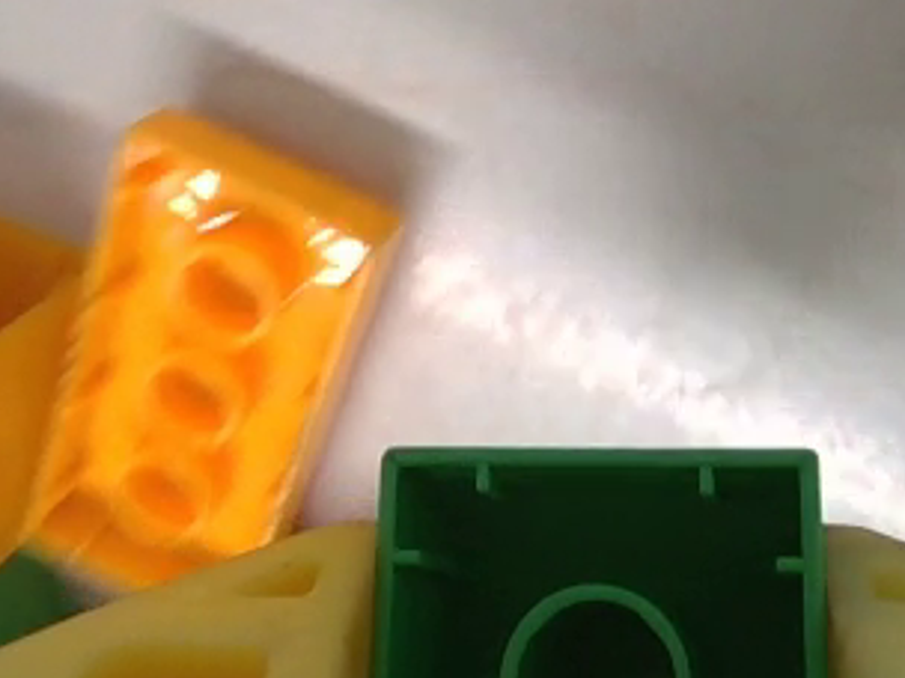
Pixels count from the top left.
To crop the green lego seen at (599, 661) out of this picture while leaving the orange brick seen at (236, 272) in, which edge, right or left, should the crop come from?
Right.
Explaining to a person looking back at the camera: is the orange brick seen at (236, 272) on their right or left relative to the green lego seen at (599, 661)?
Right.
Would the green lego seen at (599, 661) need a longer hook than the orange brick seen at (236, 272) to pull it in to the camera?
No.
A rope from the camera is just long enough to reach the orange brick seen at (236, 272). Would it reach the green lego seen at (599, 661) too?
Yes.
